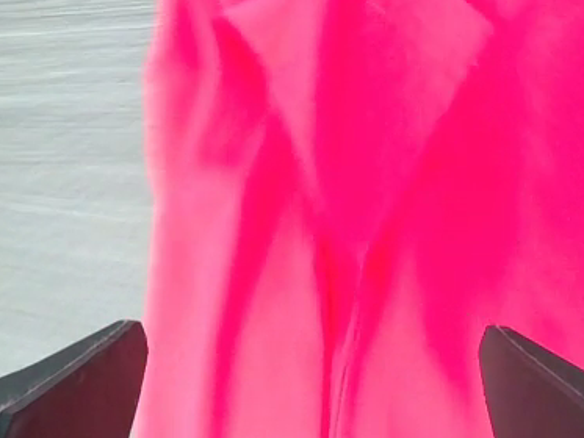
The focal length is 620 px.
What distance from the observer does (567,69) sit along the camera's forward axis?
0.25 metres

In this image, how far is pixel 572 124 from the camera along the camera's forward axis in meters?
0.25

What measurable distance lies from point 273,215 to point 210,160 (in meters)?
0.05

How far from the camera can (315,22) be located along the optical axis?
0.30 m

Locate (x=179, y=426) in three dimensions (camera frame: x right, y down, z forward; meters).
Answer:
(-0.061, 0.112, 0.325)

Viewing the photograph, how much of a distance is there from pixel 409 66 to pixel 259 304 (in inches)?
5.29

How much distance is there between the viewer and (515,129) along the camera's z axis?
0.26 m

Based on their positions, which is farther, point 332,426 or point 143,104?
point 143,104

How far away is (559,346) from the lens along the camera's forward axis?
25.0cm

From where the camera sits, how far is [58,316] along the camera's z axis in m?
0.36

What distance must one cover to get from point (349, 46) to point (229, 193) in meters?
0.09

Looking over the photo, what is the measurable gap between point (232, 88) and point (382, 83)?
80mm

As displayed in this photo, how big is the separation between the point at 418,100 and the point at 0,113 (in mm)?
257

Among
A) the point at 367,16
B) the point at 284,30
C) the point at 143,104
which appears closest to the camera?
the point at 367,16

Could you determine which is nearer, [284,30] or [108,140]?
[284,30]

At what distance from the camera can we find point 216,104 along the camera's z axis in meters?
0.32

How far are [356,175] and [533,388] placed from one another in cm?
18.2

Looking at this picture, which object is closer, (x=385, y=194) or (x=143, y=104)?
(x=385, y=194)

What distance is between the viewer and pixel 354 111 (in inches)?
11.27

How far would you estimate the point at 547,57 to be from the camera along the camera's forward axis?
0.845 ft

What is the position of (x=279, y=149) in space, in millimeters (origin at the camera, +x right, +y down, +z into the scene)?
(-6, -34, 304)

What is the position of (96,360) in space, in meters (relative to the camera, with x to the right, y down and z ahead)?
(-0.039, 0.028, 0.121)

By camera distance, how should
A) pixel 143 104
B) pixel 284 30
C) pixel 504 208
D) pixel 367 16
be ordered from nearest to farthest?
pixel 504 208
pixel 367 16
pixel 284 30
pixel 143 104
